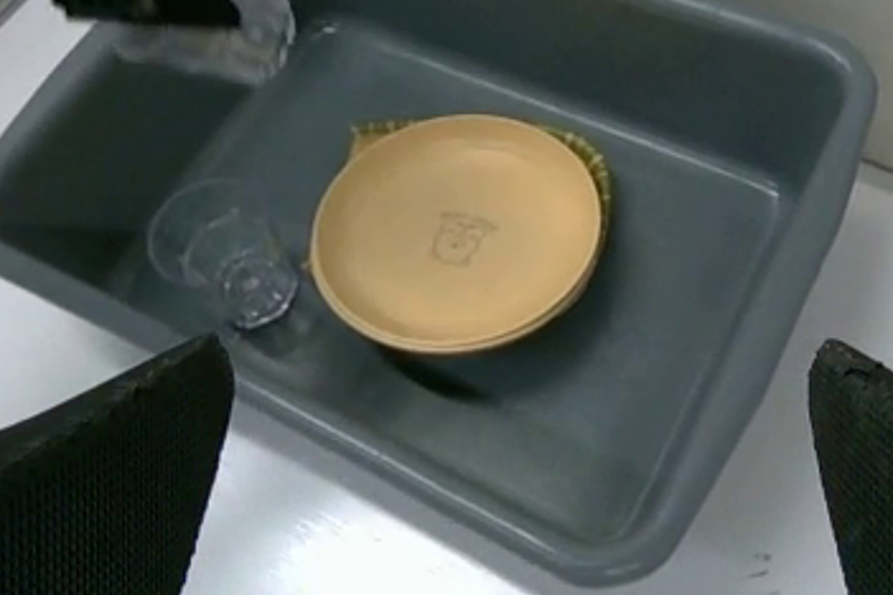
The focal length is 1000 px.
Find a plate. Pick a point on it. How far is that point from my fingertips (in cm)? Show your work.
Where the fingertips would meet: at (517, 357), depth ~ 14.9 cm
Plate: at (459, 235), depth ~ 70.7 cm
Forward = object depth - fingertip depth = 70.7 - 14.9 = 55.8 cm
Right of the fingertips ~ -6.3 cm
Down from the fingertips ~ -1.5 cm
Straight-line distance = sqrt(forward**2 + right**2 + down**2) = sqrt(55.8**2 + (-6.3)**2 + (-1.5)**2) = 56.2 cm
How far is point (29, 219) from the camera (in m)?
0.673
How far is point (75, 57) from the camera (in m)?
0.694
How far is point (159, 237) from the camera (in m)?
0.770
